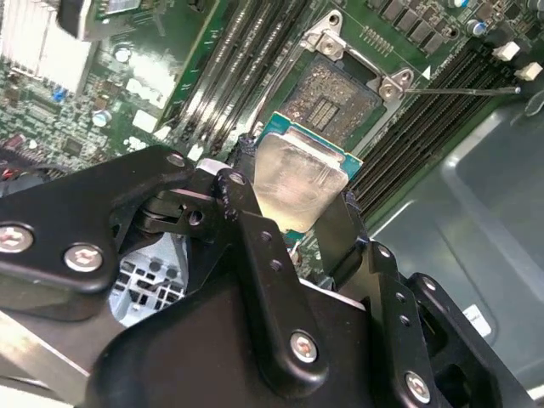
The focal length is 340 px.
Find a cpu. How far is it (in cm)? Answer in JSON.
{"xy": [297, 180], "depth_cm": 14.6}
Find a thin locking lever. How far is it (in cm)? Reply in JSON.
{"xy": [466, 91], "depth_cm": 20.0}
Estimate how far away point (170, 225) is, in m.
0.102
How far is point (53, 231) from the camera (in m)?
0.062
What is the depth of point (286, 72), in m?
0.202
